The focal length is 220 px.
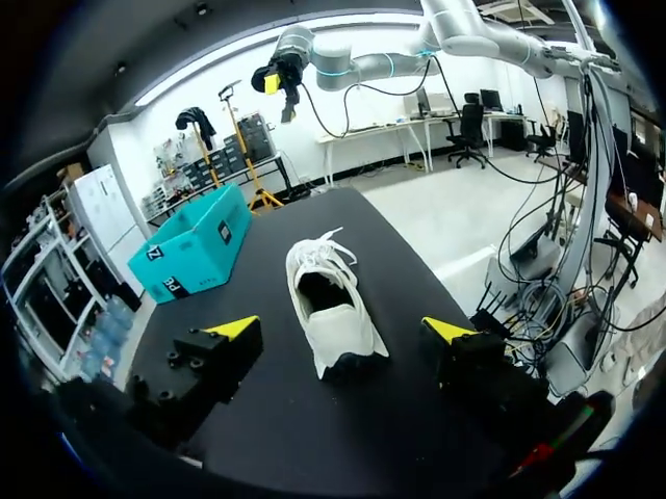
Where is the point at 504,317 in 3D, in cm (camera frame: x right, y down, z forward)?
(79.1, 34.7, 77.9)

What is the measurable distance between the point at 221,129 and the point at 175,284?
116.19 inches

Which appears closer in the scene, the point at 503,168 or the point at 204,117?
the point at 204,117

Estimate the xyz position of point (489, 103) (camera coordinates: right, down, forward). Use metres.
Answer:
(2.685, -2.501, 2.560)

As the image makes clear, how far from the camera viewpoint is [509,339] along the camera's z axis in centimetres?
67.7

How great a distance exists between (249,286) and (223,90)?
2438 millimetres

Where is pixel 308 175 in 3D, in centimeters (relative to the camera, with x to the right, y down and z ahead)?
(-43.8, -104.4, 316.1)

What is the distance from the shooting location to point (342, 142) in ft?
9.99

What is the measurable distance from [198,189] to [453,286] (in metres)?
3.12

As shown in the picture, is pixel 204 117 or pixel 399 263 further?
pixel 204 117

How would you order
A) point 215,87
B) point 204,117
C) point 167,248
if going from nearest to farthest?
point 167,248
point 204,117
point 215,87

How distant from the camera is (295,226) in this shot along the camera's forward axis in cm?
62.9

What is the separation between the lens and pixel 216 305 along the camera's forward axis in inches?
16.33

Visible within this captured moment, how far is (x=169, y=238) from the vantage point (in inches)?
23.84

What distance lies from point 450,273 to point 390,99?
2.75 m

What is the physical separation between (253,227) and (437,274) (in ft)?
3.64

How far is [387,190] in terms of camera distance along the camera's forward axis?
256.7 centimetres

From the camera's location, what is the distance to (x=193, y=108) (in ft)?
5.66

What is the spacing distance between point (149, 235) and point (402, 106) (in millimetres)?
4360

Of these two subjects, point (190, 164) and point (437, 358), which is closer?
point (437, 358)

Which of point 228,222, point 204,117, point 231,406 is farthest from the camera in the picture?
point 204,117

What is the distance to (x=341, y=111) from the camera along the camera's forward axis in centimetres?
267.9

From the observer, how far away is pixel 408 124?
248.3cm
